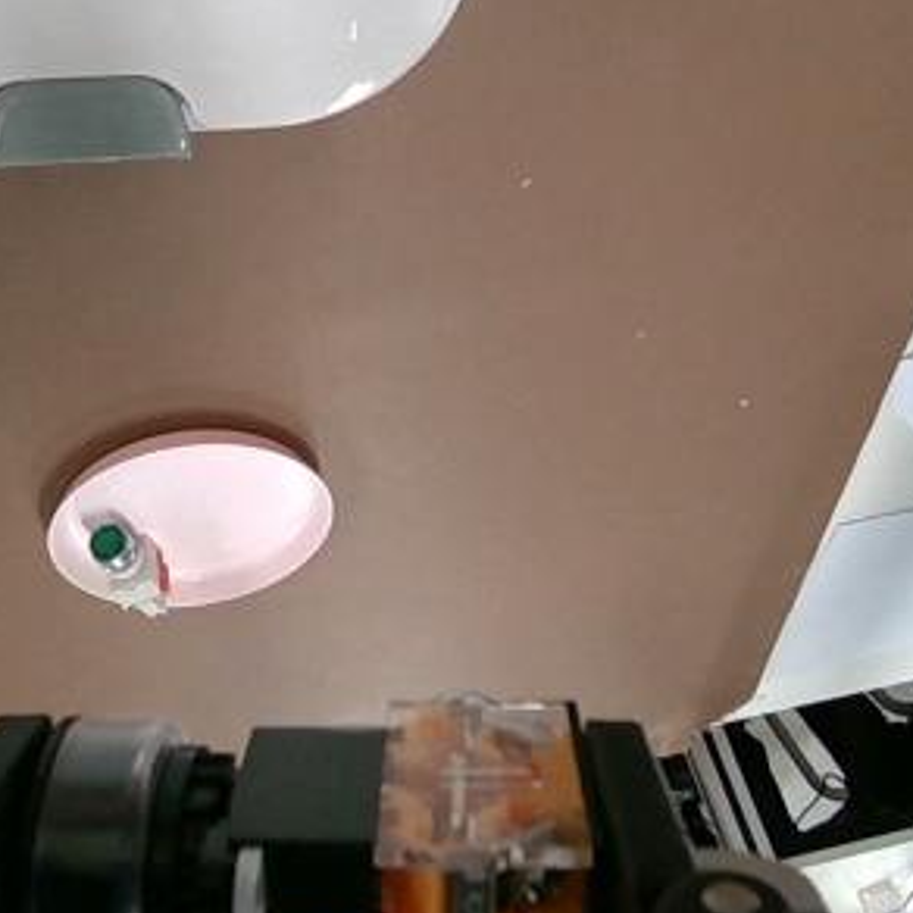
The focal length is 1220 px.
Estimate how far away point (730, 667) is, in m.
1.214
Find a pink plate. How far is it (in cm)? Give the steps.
Position in the image: (242, 526)
Endpoints: (51, 520), (329, 520)
Size in the image = 329 - 51 = 278 px
Physical size: about 18.2 cm
Distance = focal length * physical size / size in the image = 1220 * 18.2 / 278 = 79.9 cm
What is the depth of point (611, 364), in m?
0.784
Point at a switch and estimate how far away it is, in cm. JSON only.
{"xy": [461, 855], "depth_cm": 12.9}
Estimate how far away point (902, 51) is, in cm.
63.3
